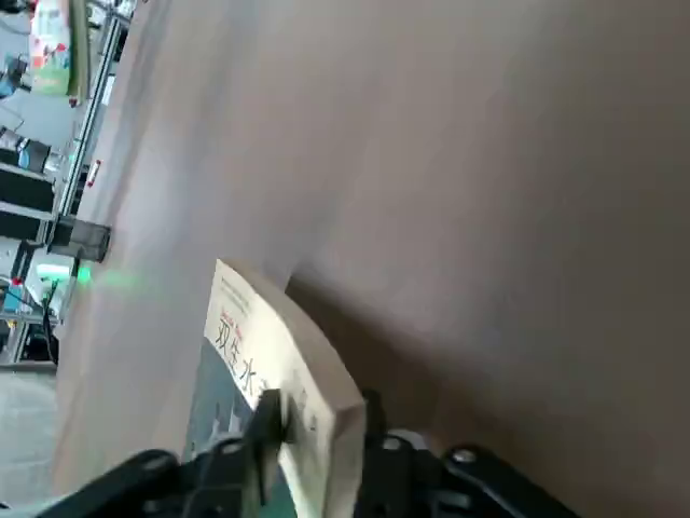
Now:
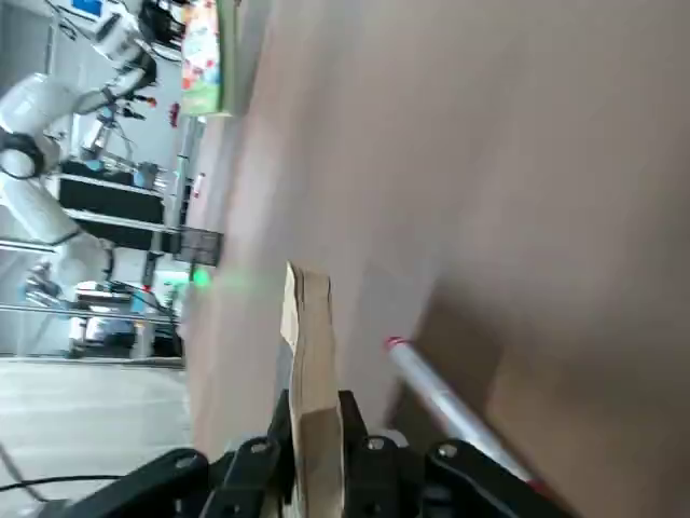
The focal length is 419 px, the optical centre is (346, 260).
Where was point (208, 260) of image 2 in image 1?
[94, 255]
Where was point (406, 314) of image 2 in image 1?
hidden
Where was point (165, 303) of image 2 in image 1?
[40, 301]
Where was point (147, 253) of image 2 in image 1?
[20, 242]
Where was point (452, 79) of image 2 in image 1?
[324, 91]
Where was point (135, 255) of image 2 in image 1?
[7, 244]
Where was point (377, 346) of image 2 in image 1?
hidden
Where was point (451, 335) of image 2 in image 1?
hidden
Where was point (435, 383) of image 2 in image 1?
hidden
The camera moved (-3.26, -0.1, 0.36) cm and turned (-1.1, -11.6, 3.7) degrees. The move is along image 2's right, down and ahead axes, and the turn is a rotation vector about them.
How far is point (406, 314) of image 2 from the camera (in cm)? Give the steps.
In image 1: hidden, so can't triangulate
Estimated depth ≈ 25.9 cm
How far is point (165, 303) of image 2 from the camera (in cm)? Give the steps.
In image 1: (40, 301)
Lens distortion: small
With the camera's turn undone = (40, 301) rotated by (1.1, 11.6, -3.7) degrees = (158, 304)
Shift in x = 158 - 165 = -7 px, too small to triangulate
Estimated depth ≈ 138.8 cm
